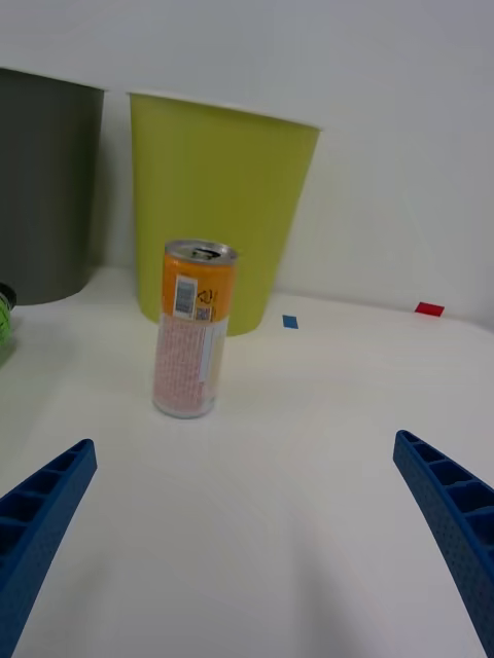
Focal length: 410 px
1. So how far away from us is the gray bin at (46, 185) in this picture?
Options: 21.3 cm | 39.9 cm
39.9 cm
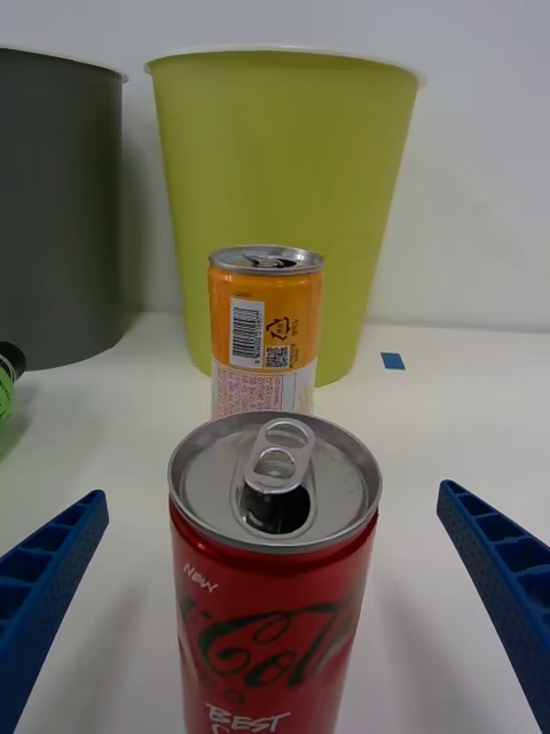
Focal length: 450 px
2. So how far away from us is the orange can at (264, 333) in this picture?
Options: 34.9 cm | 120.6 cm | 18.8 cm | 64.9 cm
18.8 cm
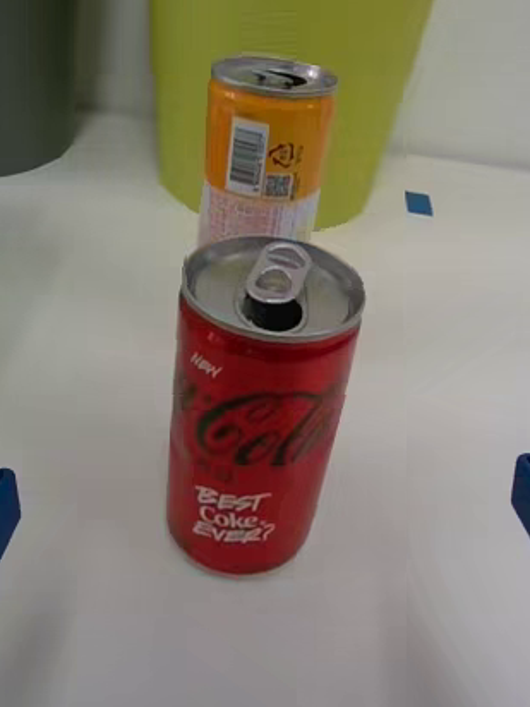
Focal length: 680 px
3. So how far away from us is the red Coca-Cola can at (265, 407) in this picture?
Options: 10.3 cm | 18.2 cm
18.2 cm
